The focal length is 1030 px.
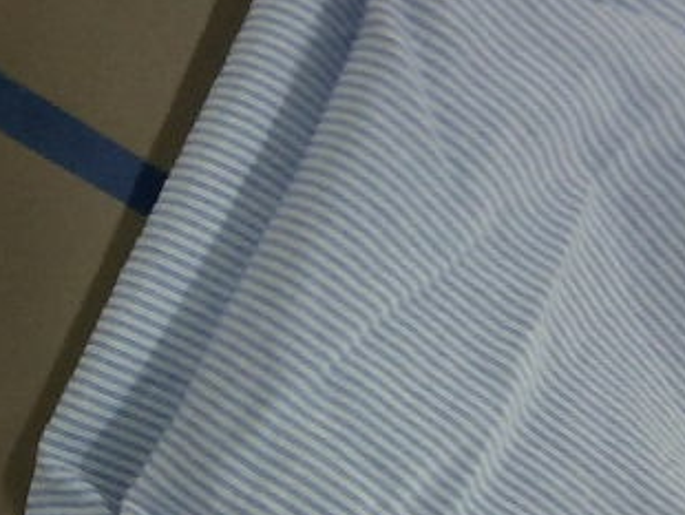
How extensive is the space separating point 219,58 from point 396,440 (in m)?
0.088

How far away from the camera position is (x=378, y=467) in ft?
0.697

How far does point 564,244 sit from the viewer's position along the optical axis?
245mm

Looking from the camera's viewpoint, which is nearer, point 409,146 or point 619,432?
point 409,146

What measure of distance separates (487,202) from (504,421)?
0.158ft

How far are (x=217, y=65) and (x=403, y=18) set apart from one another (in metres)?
0.041

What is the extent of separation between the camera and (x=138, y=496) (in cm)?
19.2

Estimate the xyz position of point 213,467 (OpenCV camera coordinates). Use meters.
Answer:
(-0.025, 0.041, 0.196)

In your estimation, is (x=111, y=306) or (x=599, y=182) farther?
(x=599, y=182)

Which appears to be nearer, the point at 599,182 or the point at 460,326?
the point at 460,326

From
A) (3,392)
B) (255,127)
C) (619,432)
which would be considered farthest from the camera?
(619,432)

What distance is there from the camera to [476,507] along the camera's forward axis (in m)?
0.228

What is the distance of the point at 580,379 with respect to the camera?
0.246 m

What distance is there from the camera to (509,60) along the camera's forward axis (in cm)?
23.7

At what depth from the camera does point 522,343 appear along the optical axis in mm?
234

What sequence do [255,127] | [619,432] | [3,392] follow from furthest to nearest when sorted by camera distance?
[619,432] → [255,127] → [3,392]

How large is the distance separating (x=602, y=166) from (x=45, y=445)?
0.471 ft

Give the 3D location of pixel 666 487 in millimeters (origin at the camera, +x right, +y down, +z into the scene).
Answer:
(78, 56, 258)

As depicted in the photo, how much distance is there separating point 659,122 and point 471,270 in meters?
0.068

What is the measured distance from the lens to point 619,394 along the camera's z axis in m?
0.253

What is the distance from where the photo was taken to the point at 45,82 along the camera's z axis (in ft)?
0.645

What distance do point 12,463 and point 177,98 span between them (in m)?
0.081

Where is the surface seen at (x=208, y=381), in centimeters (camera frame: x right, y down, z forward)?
(-2.6, 2.4, 19.8)
